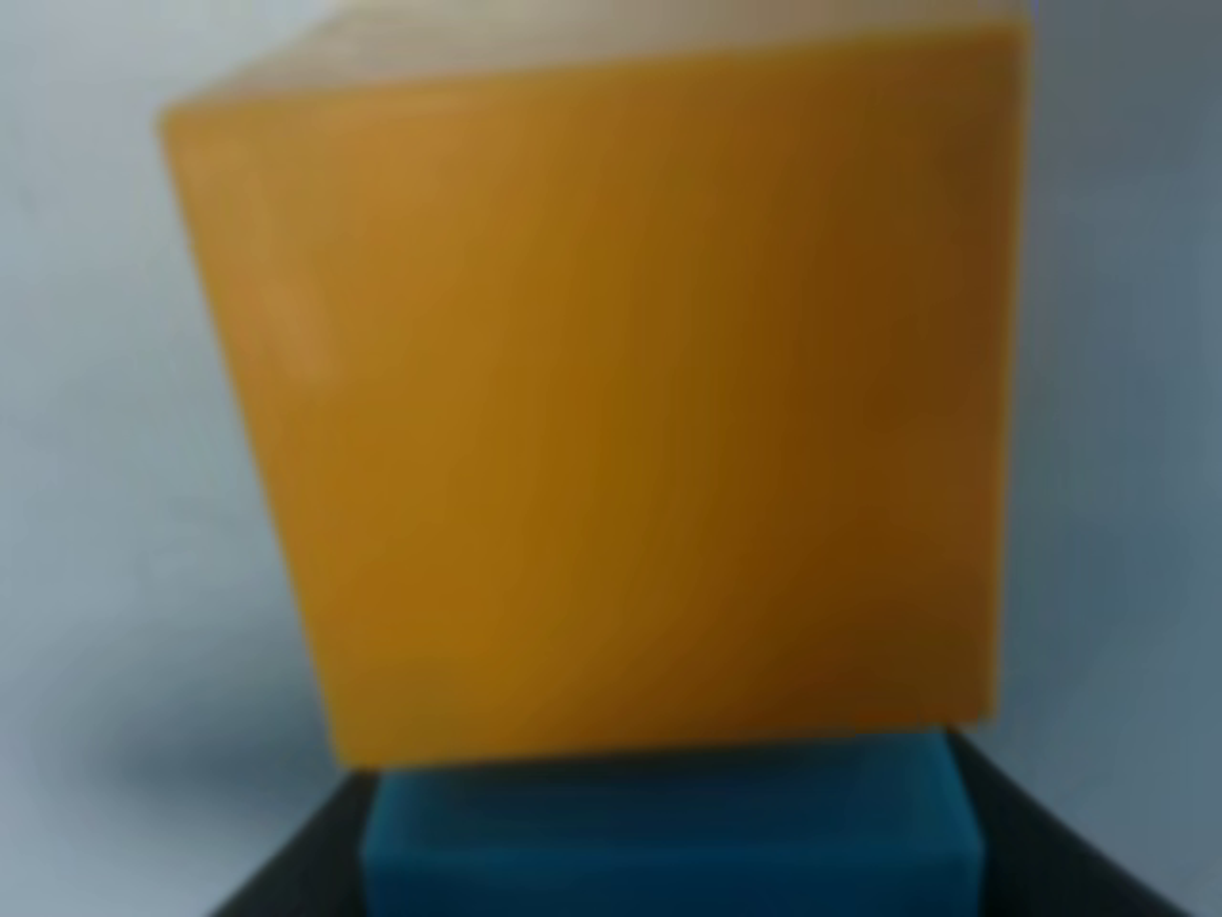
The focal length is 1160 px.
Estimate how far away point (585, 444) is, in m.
0.067
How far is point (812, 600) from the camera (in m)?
0.072
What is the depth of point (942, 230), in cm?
6.1
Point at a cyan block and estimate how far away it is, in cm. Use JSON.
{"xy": [829, 830], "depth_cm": 8.8}
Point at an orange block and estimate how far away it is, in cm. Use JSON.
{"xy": [613, 300], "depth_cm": 6.3}
